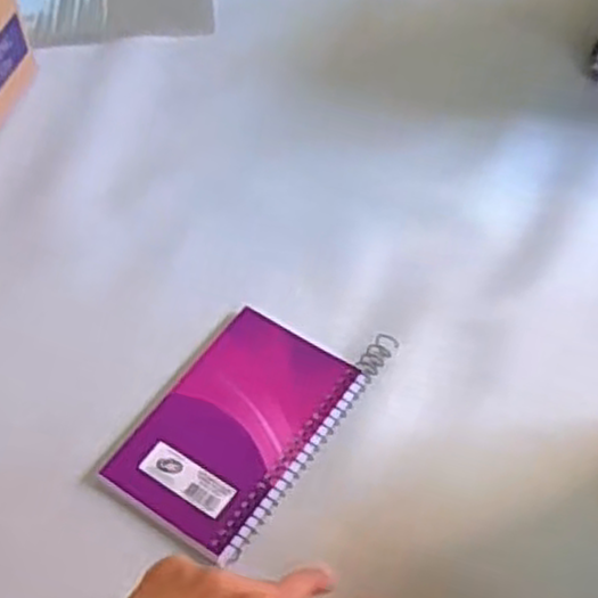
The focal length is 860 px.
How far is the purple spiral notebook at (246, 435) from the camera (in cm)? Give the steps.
Edges: (381, 335), (207, 561)
Physical size ~ 15.3 cm
Size in the image = sqrt((381 - 207)**2 + (561 - 335)**2) = 285 px
Distance from the camera = focal length * physical size / size in the image = 860 * 15.3 / 285 = 46.2 cm
